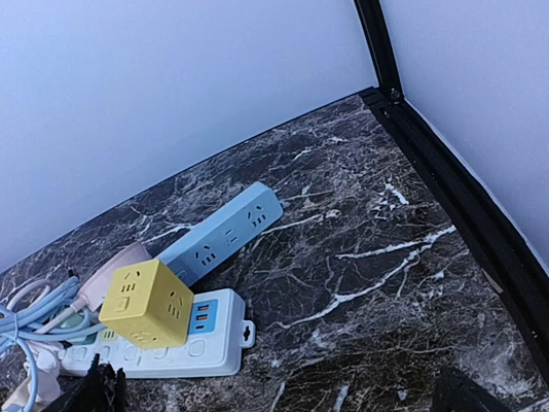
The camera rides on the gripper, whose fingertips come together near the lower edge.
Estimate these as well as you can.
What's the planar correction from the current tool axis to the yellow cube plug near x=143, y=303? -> 4.6 in left, then 3.6 in down
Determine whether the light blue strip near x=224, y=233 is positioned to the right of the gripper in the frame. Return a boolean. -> false
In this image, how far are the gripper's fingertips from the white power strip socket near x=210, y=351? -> around 8.3 in
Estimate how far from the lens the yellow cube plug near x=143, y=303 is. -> around 10.5 in
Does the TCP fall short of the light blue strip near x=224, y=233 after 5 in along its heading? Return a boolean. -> true
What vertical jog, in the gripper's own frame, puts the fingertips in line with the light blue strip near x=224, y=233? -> 3.5 in down
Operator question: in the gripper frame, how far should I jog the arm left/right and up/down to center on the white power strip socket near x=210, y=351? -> 2.6 in left, then 5.5 in down
